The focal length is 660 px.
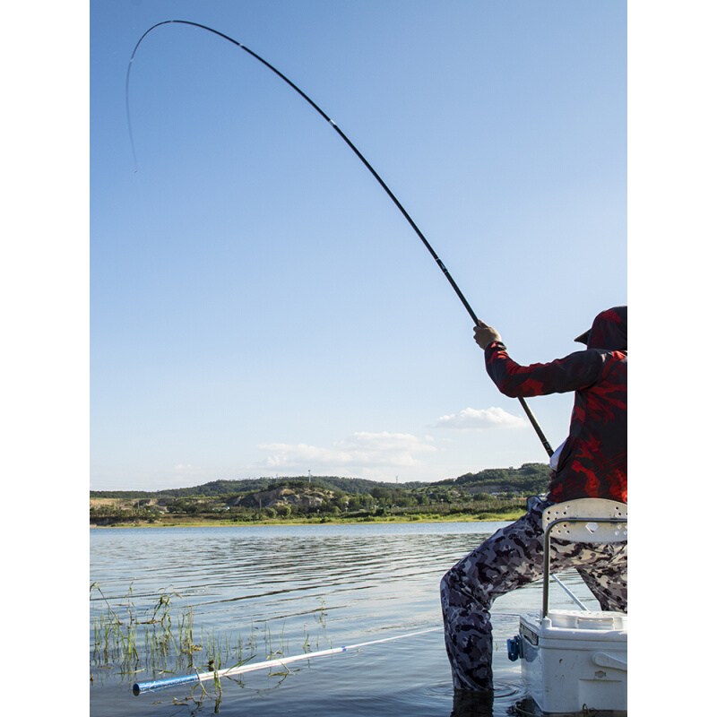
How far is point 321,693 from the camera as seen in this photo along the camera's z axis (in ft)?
14.3

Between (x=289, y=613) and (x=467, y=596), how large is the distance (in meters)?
5.72

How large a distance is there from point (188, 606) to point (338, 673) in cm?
496

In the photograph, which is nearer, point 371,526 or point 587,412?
point 587,412

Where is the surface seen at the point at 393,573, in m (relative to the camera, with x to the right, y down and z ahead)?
(0.75, 4.53, 13.99)

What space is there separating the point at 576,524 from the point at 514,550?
1.24 ft

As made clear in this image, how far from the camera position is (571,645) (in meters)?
3.00

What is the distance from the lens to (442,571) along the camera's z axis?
13984 millimetres

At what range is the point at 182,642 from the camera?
618cm

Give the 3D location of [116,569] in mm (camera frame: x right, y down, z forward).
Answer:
(-6068, 5303, 16656)

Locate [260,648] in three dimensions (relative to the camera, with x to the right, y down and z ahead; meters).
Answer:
(-0.91, 2.68, 6.12)

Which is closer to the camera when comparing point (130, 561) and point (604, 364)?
point (604, 364)

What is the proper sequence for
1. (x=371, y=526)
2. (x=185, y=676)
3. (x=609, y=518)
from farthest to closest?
(x=371, y=526)
(x=185, y=676)
(x=609, y=518)

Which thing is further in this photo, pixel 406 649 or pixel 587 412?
pixel 406 649

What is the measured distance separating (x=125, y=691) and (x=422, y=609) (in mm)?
4667

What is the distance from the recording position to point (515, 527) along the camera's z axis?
338cm

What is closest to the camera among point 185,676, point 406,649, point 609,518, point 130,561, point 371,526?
point 609,518

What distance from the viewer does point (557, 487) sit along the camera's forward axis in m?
3.27

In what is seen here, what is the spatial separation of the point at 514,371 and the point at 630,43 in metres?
1.62

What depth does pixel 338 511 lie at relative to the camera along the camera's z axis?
7894cm

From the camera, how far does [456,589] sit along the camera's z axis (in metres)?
3.41

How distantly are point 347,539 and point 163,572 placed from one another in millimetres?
18540

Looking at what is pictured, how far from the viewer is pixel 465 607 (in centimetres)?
337
